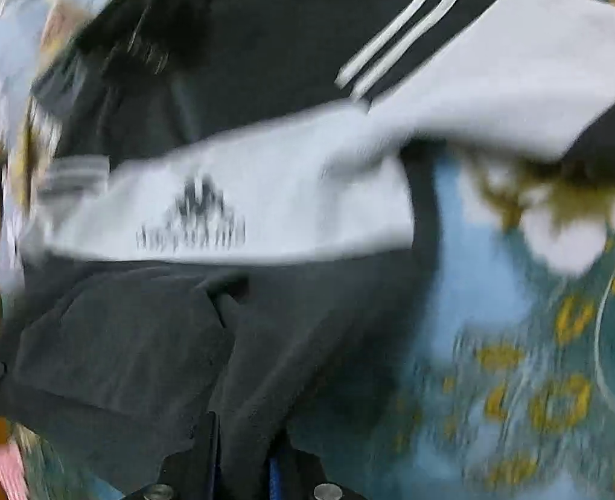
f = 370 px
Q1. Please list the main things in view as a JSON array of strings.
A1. ["dark grey and white garment", "floral patterned fabric", "black gripper"]

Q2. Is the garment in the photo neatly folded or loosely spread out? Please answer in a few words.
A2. Loosely spread out

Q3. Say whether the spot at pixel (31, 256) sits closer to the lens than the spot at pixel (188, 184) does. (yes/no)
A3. no

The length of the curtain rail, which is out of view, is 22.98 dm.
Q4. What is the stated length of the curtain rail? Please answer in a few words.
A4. 22.98 dm

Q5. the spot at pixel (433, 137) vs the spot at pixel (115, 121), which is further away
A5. The more distant is the spot at pixel (115, 121).

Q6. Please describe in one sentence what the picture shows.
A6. A slightly blurred view shows a dark grey and white garment with a printed logo being held by a gripper above a blue-green floral fabric.

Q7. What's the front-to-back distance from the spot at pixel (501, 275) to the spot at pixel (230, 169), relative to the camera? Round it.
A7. About 4 in.

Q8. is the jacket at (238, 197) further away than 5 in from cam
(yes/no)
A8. yes

